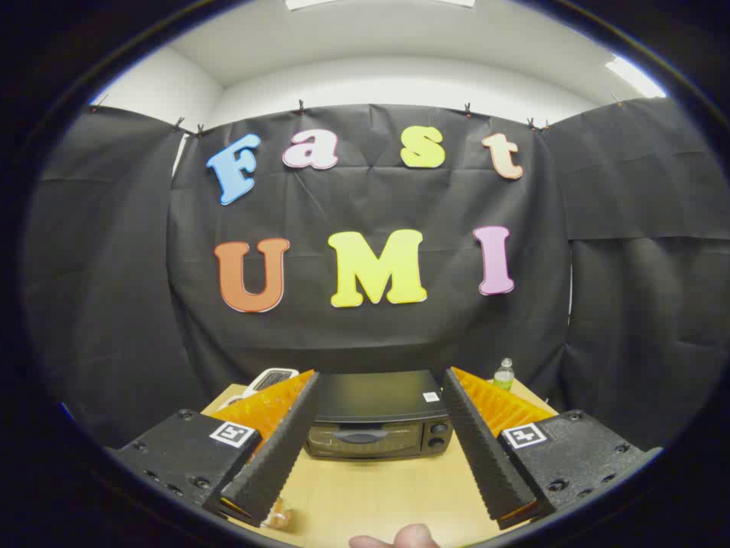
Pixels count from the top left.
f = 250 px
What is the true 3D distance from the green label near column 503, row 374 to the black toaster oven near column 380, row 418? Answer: approximately 15.0 in
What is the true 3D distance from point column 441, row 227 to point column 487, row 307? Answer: approximately 16.1 in
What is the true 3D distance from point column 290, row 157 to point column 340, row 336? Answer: approximately 33.9 in
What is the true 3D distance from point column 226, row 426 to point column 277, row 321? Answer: approximately 33.0 in
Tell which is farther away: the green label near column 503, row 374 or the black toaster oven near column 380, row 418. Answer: the green label
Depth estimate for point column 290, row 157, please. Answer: approximately 35.6 in
